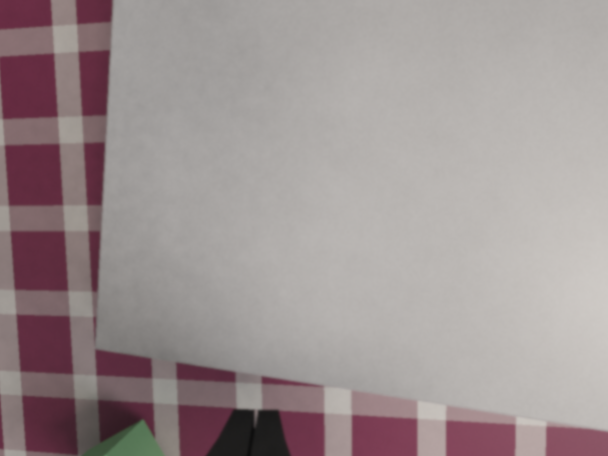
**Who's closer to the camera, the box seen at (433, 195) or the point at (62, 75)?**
The box seen at (433, 195).

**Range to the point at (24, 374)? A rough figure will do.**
Approximately 18 cm.

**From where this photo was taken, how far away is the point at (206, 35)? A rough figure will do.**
Approximately 13 cm.

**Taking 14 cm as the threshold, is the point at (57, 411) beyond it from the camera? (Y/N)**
Y.

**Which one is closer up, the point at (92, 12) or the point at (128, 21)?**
The point at (128, 21).

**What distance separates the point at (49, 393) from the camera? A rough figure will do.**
Approximately 18 cm.

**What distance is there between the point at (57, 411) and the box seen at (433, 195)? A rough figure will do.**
Approximately 14 cm.

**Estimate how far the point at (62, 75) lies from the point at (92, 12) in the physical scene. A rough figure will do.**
Approximately 2 cm.

